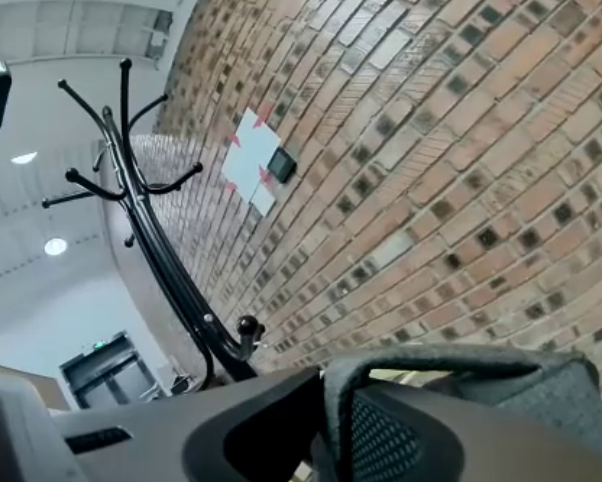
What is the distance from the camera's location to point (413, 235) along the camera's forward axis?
49.8cm

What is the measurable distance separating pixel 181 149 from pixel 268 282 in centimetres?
83.3

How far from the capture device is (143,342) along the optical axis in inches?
151.15

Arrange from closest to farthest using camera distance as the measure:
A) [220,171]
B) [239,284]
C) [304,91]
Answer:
[304,91] < [220,171] < [239,284]

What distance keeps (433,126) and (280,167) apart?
1.482 feet

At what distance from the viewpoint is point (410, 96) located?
412mm

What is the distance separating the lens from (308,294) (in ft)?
2.572

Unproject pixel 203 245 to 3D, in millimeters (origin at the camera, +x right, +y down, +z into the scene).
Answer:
(-540, 19, 1182)

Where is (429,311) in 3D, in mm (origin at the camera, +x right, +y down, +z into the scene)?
(351, 194, 518)

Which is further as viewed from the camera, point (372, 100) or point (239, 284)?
point (239, 284)

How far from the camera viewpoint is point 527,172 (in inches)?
11.82

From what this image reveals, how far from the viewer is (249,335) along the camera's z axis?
0.196 meters

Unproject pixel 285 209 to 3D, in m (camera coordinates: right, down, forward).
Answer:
(-0.052, -0.107, 0.735)

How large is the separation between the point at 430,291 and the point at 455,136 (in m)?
0.386

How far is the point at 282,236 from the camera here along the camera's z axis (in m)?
0.779

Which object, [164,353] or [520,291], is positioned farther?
[164,353]

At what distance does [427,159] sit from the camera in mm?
431

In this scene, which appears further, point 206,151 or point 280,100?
point 206,151

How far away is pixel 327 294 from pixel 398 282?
0.845 feet

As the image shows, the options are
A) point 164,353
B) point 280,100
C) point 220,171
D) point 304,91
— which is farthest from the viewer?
point 164,353

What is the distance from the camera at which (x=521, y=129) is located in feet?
0.937

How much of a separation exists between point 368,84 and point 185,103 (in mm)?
920

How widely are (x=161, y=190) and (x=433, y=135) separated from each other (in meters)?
0.562
